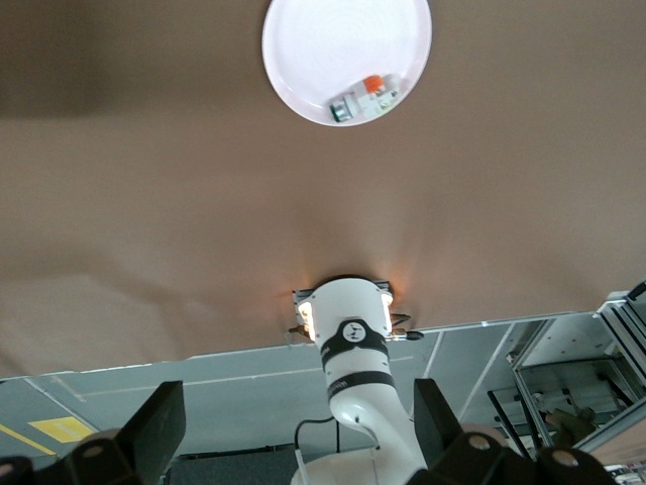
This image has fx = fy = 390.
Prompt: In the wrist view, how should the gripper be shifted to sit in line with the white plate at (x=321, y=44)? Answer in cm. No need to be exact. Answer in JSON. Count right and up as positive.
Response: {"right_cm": 1, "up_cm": 25}

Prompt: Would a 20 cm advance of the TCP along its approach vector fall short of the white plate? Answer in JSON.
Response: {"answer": true}

